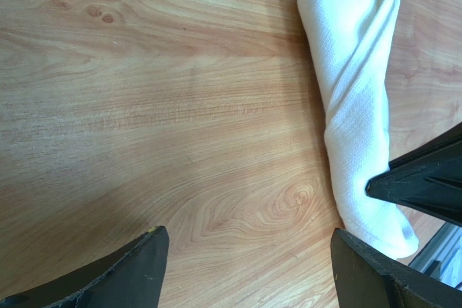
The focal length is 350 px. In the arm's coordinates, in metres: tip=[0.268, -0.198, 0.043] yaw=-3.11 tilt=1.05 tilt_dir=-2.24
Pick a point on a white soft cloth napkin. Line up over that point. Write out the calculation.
White soft cloth napkin: at (349, 23)
Spot straight below the gripper: (192, 223)
Error right in the image ≈ 0.092 m
Error up in the image ≈ 0.110 m
Image right, in the arm's axes = (cos(yaw), sin(yaw)) = (cos(-3.11), sin(-3.11)) = (-1.000, -0.032)
Image up, in the arm's axes = (-sin(yaw), cos(yaw)) = (0.032, -1.000)
Move = error right × image right + error up × image up = 0.092 × (-1.000, -0.032) + 0.110 × (0.032, -1.000) = (-0.088, -0.113) m
New position = tip + move = (0.268, -0.198) + (-0.088, -0.113) = (0.180, -0.311) m
Length of the move = √((-0.088)² + (-0.113)²) = 0.143 m
Lined up already (within 0.02 m)? 0.143 ≥ 0.02, so no
